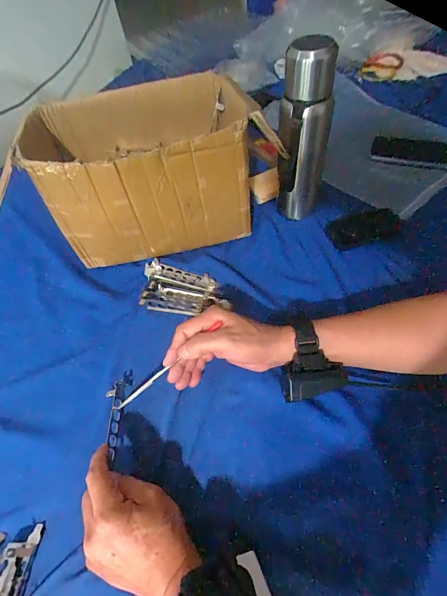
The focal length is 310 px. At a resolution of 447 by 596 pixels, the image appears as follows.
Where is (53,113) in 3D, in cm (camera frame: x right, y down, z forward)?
(-26.7, -28.9, 49.0)

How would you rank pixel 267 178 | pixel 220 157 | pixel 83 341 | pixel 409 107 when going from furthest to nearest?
pixel 409 107
pixel 267 178
pixel 83 341
pixel 220 157

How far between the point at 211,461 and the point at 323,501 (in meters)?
0.13

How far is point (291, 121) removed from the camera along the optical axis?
0.42 metres

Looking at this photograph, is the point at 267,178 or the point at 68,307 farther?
the point at 267,178

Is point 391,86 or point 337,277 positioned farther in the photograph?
point 391,86

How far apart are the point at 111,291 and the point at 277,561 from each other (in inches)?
15.97

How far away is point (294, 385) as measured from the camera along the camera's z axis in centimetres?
33.5

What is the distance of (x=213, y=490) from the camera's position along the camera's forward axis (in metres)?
0.34

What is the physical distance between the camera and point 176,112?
1.802 feet

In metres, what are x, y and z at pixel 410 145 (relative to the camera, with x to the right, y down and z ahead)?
(0.377, -0.308, 0.628)

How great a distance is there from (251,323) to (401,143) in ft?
1.80

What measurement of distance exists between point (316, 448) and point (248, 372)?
11.4 centimetres

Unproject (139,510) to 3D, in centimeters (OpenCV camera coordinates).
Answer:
(-7.6, 19.2, 28.2)

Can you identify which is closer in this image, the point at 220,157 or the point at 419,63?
the point at 220,157

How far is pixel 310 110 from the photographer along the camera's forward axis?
40.4 centimetres

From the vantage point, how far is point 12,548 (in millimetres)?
312

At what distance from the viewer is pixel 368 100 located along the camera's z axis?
0.71 metres

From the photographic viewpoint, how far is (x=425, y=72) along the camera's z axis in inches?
29.62

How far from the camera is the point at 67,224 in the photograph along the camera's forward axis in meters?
0.45

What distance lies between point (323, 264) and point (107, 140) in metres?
0.43

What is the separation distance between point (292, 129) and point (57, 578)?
0.58 metres

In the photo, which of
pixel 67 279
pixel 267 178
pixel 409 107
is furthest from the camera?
pixel 409 107
